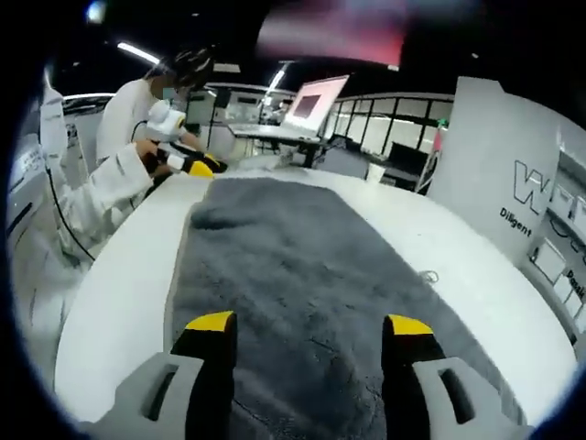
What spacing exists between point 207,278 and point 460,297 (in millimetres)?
370

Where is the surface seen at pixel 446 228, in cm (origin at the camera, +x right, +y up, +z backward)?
(48.7, -0.2, -53.9)

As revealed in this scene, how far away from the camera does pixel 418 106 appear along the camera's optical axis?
120.55 inches

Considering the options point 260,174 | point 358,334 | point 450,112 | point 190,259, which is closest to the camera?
point 358,334

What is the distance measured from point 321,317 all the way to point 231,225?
18.0 cm

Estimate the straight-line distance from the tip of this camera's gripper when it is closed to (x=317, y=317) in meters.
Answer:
0.05

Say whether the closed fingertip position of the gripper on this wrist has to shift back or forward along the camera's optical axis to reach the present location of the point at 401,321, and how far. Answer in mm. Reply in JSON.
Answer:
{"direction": "back", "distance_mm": 36}

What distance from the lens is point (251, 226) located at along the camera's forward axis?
279 millimetres

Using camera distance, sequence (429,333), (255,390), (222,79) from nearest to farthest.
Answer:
(429,333) → (255,390) → (222,79)

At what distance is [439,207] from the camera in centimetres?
85.4

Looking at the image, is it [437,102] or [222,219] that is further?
[437,102]

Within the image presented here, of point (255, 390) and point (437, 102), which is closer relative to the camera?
point (255, 390)

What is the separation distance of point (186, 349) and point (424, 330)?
0.391ft

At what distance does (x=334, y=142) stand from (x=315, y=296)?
377.7cm

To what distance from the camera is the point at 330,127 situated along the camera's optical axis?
6523 mm

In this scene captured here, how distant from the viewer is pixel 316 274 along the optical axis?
0.22 meters

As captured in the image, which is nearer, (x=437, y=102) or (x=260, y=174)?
(x=260, y=174)

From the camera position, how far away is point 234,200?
0.34 m

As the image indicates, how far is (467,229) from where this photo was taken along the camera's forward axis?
0.65m

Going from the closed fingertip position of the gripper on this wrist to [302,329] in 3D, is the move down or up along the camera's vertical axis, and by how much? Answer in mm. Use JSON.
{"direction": "down", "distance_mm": 33}

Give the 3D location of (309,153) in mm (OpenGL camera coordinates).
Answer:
(22, 309, -765)

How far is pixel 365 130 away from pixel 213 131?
3973 millimetres

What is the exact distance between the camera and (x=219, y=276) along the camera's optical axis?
182 mm

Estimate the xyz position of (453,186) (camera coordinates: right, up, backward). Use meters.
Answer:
(2.053, 0.571, -2.053)

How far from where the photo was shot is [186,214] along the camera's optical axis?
10.86 inches

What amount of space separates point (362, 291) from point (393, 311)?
4.5cm

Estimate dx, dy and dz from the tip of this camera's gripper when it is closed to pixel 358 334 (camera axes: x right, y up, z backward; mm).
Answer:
(39, -44, -30)
